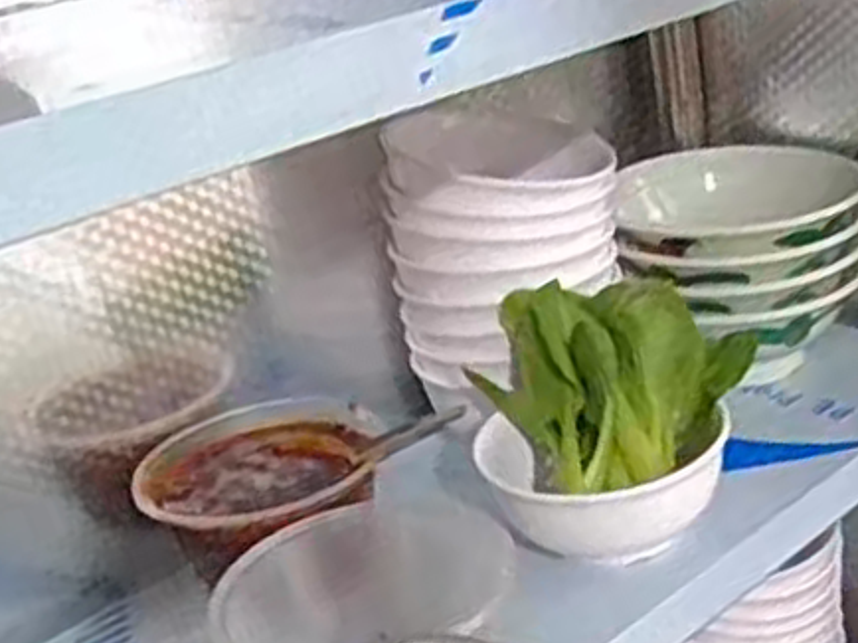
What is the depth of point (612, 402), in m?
0.71
